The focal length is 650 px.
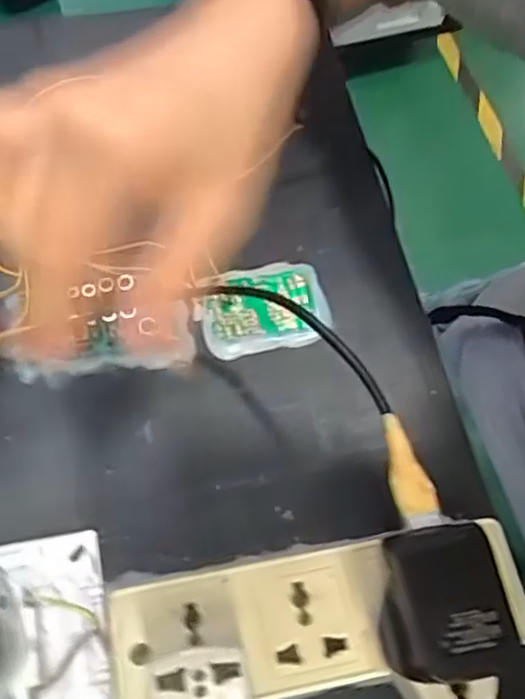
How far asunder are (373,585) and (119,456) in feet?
0.43

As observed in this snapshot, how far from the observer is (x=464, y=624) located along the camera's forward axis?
219mm

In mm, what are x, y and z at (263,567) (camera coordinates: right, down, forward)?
(0, 91, 272)

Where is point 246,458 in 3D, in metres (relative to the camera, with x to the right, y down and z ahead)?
(-0.008, 0.054, 0.320)

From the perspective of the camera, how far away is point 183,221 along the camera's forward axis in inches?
8.14

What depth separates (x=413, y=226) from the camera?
1.30 m

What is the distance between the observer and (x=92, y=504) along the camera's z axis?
0.30m

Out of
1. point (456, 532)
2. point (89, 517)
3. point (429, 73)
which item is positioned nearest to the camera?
point (456, 532)

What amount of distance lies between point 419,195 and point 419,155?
7.6 cm

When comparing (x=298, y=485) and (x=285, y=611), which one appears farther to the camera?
(x=298, y=485)

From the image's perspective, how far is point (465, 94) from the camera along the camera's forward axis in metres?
1.25

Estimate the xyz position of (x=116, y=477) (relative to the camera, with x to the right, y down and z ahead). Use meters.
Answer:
(-0.071, 0.062, 0.311)

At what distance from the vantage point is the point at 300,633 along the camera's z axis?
265mm

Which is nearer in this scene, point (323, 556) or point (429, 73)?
point (323, 556)

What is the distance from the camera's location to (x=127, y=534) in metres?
0.30

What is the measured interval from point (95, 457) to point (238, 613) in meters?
0.10

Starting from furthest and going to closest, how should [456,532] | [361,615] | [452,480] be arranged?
[452,480]
[361,615]
[456,532]

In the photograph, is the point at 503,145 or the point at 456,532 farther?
the point at 503,145

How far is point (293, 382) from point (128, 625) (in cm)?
14.2

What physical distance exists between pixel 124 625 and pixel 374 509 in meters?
0.13

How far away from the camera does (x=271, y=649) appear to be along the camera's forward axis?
26.2 cm

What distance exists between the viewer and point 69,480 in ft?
1.01

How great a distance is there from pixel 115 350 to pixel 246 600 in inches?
4.84
